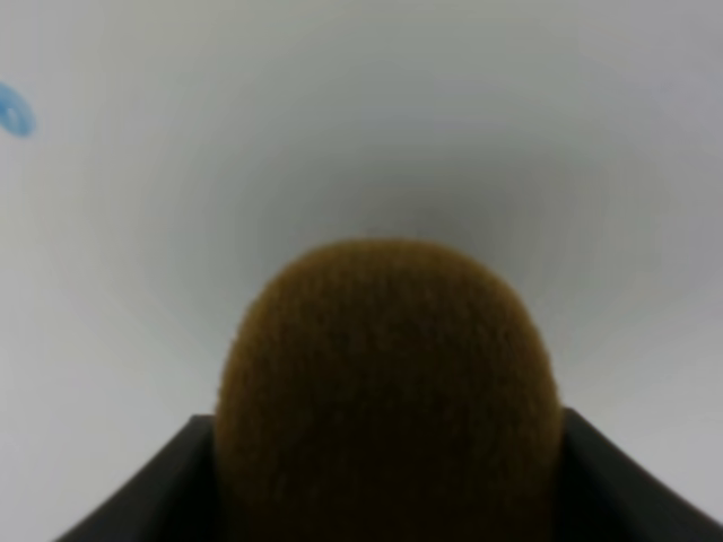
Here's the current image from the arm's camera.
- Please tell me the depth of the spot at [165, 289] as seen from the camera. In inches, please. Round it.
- about 6 in
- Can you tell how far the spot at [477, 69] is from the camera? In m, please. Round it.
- about 0.14 m
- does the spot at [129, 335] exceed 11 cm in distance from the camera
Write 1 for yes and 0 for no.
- 1
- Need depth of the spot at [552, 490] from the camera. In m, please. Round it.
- about 0.10 m
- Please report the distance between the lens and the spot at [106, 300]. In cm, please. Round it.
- about 16 cm
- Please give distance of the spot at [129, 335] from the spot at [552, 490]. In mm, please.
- about 105 mm
